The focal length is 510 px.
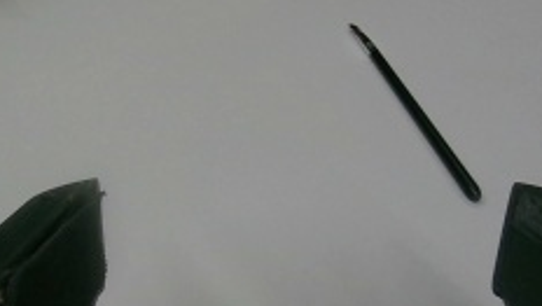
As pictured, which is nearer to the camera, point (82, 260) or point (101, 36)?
point (82, 260)

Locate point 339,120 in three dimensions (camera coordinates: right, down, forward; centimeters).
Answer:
(3.3, -1.5, 24.6)

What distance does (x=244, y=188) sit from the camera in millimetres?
213

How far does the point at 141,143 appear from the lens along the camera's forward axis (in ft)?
0.779

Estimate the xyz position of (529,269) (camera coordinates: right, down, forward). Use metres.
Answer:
(0.043, 0.020, 0.085)

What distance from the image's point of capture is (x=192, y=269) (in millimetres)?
181

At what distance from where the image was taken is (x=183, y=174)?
0.220 metres

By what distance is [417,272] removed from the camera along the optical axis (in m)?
0.177

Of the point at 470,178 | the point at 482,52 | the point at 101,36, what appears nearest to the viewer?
the point at 470,178

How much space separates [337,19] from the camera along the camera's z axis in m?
0.324

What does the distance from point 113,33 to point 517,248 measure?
0.289 metres

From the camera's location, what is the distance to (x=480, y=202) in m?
0.202

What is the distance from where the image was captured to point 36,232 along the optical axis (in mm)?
72

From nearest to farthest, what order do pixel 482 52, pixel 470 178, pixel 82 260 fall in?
pixel 82 260
pixel 470 178
pixel 482 52

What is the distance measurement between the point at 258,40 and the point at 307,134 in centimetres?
9.3

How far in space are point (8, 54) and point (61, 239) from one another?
27.8 cm

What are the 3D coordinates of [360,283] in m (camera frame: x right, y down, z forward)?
(0.031, 0.045, 0.175)

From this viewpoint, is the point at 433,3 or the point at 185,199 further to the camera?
the point at 433,3

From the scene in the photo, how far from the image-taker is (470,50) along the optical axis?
290mm

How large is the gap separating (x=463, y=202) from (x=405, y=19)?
0.506ft

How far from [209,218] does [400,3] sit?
0.214m

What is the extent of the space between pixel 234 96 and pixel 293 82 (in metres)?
0.032

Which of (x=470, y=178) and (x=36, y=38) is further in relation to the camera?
(x=36, y=38)
